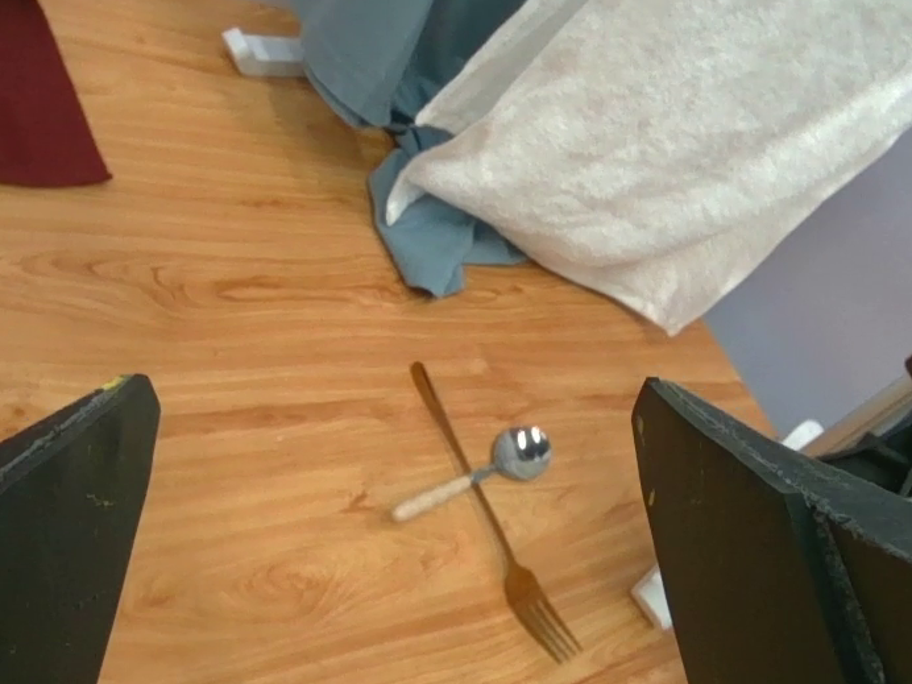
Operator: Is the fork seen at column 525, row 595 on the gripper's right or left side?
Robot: right
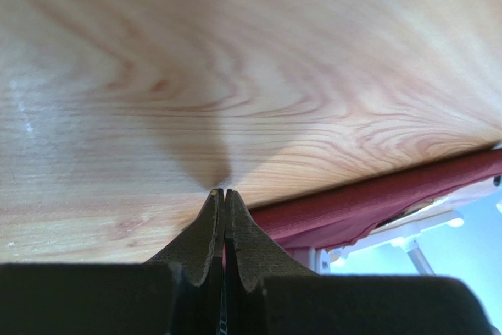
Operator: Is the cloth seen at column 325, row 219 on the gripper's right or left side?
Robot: right
